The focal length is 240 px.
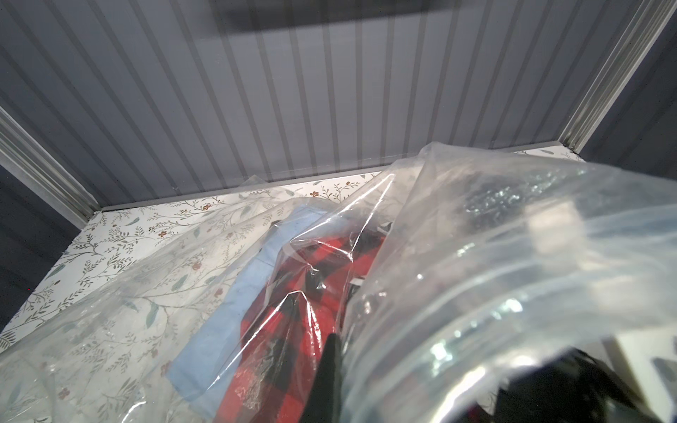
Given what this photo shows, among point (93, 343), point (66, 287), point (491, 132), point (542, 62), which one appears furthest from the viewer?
point (491, 132)

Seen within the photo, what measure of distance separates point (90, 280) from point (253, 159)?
0.347 meters

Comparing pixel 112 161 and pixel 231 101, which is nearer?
pixel 231 101

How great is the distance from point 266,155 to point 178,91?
0.595ft

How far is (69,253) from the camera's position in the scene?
1.498 feet

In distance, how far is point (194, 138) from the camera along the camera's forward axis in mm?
475

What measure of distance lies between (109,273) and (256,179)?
300 mm

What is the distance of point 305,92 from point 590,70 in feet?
1.954

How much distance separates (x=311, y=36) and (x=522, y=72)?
424 millimetres

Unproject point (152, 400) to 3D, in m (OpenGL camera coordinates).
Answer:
(-0.226, -0.216, -0.287)

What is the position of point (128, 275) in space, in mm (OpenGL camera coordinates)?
(-364, -104, -411)

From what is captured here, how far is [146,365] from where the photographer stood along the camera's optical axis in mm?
314

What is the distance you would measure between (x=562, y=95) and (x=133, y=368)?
90.9 cm

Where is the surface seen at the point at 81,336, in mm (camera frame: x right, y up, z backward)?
(-377, -172, -347)

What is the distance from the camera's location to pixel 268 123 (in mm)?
477

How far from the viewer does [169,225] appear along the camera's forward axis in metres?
0.486

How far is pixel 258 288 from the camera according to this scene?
0.285 m

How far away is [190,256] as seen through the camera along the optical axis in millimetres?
430

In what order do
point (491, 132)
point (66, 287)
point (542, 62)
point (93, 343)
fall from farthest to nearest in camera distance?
point (491, 132), point (542, 62), point (66, 287), point (93, 343)

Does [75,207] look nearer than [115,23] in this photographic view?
No

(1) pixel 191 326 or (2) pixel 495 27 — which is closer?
(1) pixel 191 326

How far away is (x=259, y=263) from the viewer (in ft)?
1.011

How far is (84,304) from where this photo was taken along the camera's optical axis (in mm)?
381
